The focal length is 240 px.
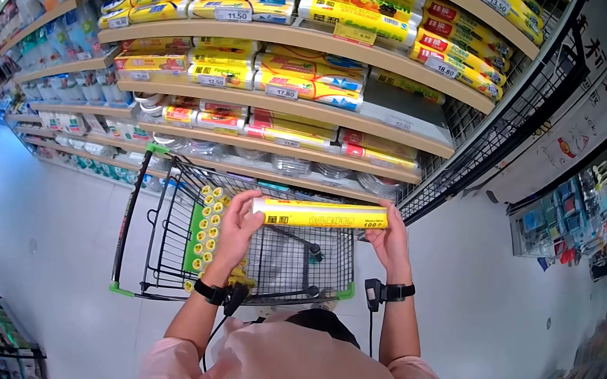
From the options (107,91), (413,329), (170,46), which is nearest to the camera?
(413,329)

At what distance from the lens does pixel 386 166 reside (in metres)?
0.873

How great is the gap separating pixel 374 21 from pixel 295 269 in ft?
3.439

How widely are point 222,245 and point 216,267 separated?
42mm

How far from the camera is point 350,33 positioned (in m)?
0.436

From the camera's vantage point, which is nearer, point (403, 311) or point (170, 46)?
point (403, 311)

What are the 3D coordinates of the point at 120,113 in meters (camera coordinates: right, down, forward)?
(-0.818, -0.336, 0.800)

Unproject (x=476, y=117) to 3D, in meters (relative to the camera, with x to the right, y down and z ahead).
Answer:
(0.577, -0.237, 0.621)

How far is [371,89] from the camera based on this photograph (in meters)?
0.827

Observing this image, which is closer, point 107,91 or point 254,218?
point 254,218

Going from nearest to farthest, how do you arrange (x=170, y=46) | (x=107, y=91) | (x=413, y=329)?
(x=413, y=329) → (x=170, y=46) → (x=107, y=91)

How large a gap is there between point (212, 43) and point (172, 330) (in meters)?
0.710

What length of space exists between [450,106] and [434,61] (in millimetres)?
393

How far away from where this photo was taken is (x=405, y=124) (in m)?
0.635

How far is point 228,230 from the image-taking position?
1.346 ft

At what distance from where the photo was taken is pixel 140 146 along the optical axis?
1086mm

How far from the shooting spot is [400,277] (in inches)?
17.10

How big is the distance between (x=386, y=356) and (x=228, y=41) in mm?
851

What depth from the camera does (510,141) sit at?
0.567 metres

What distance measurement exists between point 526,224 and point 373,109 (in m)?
2.165

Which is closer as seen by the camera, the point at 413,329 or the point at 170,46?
the point at 413,329

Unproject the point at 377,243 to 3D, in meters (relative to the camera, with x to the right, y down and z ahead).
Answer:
(0.166, 0.121, 0.509)

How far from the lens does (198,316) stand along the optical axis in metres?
0.354
